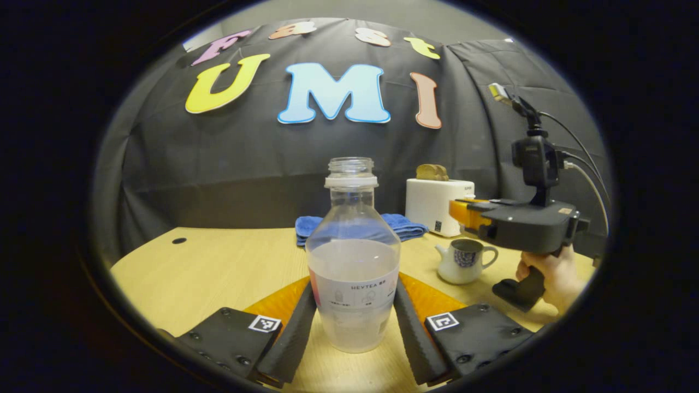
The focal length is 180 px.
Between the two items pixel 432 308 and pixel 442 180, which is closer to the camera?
pixel 432 308

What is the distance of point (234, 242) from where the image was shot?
40.5 centimetres

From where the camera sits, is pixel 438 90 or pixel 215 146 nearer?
pixel 215 146

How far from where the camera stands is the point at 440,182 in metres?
0.44

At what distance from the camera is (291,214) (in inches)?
20.27

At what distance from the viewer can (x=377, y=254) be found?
9.2cm

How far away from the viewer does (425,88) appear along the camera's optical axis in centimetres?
53.4

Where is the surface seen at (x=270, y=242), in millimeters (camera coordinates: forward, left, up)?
(432, 220, -129)

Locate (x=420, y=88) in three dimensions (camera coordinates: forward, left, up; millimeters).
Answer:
(530, -288, 525)

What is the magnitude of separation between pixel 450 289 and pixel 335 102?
0.62 m

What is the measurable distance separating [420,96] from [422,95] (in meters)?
0.02

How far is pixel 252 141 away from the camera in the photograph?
0.45 meters

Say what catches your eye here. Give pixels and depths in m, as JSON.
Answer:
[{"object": "towel", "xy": [404, 227], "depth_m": 0.460}, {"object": "toaster", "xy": [437, 204], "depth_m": 0.452}, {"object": "white teapot", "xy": [464, 262], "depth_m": 0.216}, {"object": "wooden table", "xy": [218, 268], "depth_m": 0.270}]

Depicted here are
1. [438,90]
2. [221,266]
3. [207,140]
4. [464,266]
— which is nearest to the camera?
[464,266]

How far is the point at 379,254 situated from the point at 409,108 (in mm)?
637

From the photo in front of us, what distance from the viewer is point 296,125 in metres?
0.47

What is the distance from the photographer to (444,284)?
0.24m

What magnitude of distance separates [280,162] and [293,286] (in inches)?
17.74
